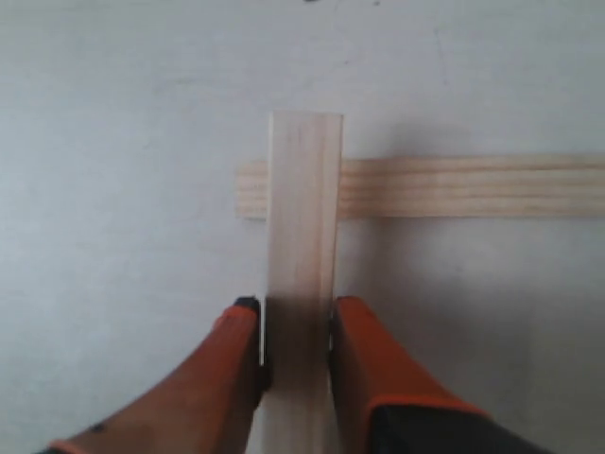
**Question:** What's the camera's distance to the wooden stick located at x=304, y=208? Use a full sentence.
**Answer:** From the lens, the wooden stick located at x=304, y=208 is about 10.7 cm away.

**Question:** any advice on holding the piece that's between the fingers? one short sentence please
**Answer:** grip it firmly by its sides and keep it straight so it doesn't twist or slip.

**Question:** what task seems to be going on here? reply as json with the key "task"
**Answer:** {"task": "picking up or placing a strip of wood across another one"}

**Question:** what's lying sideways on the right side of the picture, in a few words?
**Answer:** a pale wooden strip with grooves

